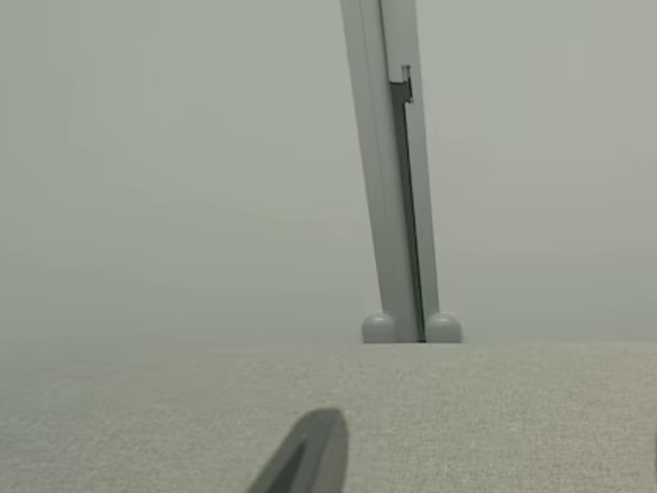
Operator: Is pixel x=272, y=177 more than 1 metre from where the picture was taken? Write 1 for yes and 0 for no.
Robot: 0
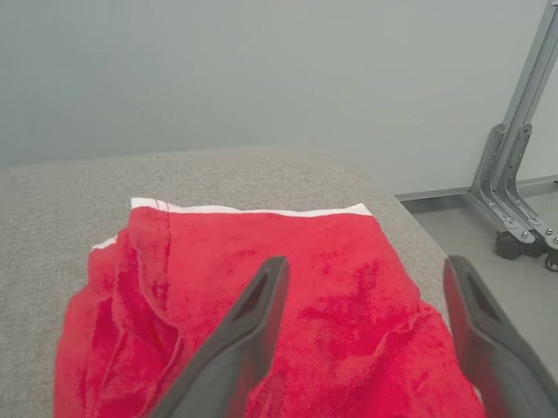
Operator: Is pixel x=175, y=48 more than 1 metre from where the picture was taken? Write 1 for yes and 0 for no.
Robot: 0
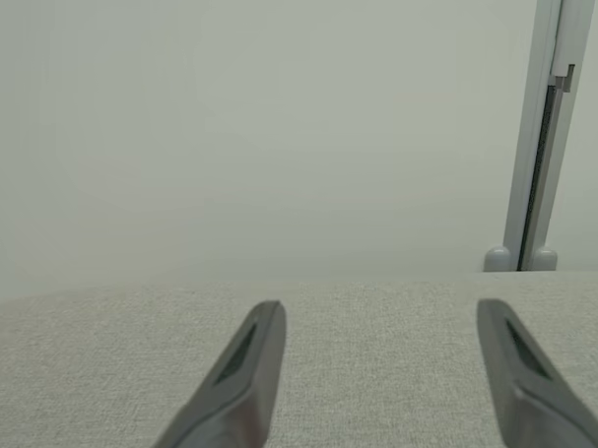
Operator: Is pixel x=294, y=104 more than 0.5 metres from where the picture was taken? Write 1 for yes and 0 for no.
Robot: 1
